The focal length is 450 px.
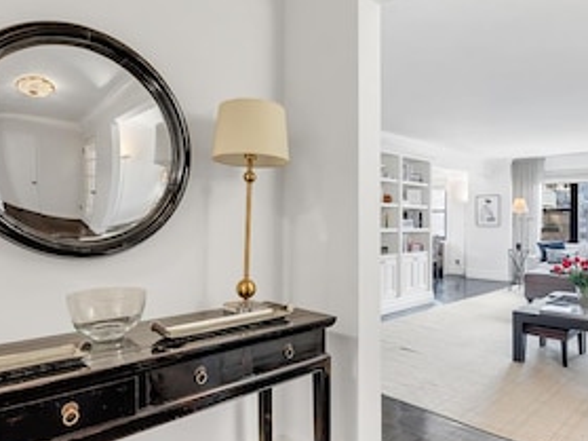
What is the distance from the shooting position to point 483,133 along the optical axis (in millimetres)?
6793

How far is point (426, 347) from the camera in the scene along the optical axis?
4.40 m

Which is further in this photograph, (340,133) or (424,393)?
(424,393)

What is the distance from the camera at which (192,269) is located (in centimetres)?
199

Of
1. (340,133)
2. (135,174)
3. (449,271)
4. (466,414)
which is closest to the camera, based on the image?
(135,174)

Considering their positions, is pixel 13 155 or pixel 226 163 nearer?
pixel 13 155

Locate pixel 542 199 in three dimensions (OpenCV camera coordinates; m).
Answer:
(5.13, -0.43, 9.23)

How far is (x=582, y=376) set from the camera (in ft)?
11.7

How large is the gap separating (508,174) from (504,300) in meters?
3.57

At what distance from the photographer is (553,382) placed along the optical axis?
11.2ft

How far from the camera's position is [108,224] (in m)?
1.68

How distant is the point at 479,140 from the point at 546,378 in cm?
470

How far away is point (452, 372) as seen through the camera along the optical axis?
367 centimetres

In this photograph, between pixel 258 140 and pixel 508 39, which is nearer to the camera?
pixel 258 140

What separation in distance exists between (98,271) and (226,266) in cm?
60

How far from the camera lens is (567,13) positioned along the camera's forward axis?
9.52 ft

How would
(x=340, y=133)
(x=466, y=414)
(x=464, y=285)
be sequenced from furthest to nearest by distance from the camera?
1. (x=464, y=285)
2. (x=466, y=414)
3. (x=340, y=133)

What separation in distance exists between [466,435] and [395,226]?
13.3 ft

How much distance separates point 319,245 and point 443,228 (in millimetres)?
8602

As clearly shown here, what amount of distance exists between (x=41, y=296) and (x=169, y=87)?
96 centimetres

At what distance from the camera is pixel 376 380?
208 centimetres

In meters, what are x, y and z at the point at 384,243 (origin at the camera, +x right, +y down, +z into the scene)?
(1.31, 0.34, 6.44)

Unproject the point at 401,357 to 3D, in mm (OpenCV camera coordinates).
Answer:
(985, 1259, 4078)
